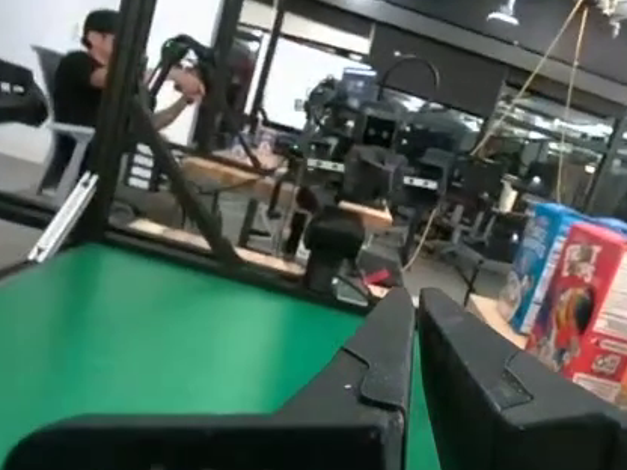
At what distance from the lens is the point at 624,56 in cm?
390.2

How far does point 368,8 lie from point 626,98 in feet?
7.774

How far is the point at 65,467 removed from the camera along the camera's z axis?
3.8 cm

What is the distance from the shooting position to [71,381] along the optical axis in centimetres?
51.5

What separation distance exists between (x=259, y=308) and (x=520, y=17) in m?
4.100

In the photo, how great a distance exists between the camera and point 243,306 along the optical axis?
78.8 cm

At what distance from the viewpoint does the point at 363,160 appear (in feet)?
2.021

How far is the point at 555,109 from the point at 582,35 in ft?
2.165

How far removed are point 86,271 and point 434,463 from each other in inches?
23.04

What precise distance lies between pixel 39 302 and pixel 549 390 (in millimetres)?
703

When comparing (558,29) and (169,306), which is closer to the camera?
(169,306)

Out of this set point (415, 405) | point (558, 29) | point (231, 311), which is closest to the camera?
point (415, 405)

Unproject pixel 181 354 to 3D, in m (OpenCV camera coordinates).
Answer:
(-0.153, 0.142, 0.607)

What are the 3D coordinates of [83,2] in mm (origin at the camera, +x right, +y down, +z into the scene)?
(-1705, -1748, 3879)

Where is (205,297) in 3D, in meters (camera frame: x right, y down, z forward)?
(-0.164, 0.097, 0.792)

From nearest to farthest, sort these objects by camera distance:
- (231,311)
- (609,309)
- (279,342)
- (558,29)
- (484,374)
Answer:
(484,374), (609,309), (279,342), (231,311), (558,29)

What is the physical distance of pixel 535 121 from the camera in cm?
401.2

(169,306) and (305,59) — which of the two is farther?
(305,59)

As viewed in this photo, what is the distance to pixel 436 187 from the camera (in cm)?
64.5

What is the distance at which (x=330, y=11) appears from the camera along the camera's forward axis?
13.069ft

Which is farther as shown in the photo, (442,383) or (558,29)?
(558,29)

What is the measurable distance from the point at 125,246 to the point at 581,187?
4.168 meters

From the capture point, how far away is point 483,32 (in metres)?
3.948
